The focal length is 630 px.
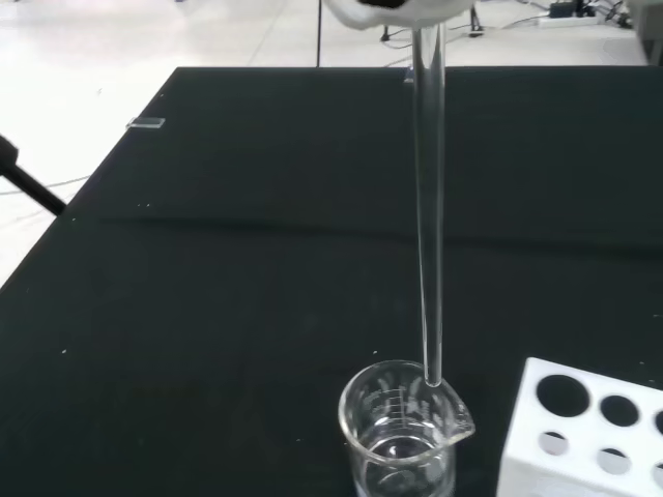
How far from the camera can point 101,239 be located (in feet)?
2.15

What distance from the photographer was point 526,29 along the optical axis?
2522mm

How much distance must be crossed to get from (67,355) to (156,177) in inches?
9.91

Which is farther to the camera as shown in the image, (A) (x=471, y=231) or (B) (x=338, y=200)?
(B) (x=338, y=200)

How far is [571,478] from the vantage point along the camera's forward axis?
334mm

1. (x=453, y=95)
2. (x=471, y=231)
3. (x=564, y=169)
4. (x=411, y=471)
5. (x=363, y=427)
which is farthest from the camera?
(x=453, y=95)

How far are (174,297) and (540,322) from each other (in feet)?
1.05

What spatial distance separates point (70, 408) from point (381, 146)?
42.0 cm

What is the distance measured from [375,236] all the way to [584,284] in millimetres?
192

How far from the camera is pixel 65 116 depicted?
2426 millimetres

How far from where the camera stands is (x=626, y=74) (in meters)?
0.78

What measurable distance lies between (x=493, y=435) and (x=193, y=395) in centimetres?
23.0

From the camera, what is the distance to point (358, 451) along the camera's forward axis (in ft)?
1.14

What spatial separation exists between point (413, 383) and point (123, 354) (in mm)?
272

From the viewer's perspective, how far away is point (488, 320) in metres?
0.52

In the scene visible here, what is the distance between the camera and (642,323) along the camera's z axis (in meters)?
0.51

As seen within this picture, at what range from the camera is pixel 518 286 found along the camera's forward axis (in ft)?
1.79

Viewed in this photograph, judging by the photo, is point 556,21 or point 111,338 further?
point 556,21

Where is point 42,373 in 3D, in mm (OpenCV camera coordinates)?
(-243, 104, 533)

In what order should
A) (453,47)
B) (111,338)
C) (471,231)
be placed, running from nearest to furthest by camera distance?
(111,338)
(471,231)
(453,47)

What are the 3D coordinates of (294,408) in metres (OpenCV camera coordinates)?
(-0.030, 0.121, 0.481)

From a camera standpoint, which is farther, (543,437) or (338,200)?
(338,200)

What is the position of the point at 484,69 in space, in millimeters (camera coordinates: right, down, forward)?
(194, -233, 824)
